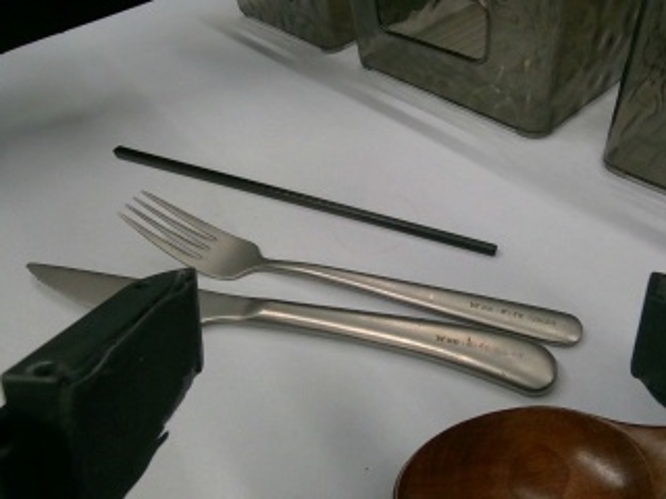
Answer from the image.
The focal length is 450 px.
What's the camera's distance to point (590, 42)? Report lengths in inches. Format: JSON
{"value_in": 7.8}

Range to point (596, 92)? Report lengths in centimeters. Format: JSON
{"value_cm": 22.6}

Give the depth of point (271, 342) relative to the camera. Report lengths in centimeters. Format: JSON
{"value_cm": 17.3}

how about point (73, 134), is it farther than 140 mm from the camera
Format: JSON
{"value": true}

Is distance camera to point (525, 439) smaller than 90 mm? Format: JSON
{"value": false}

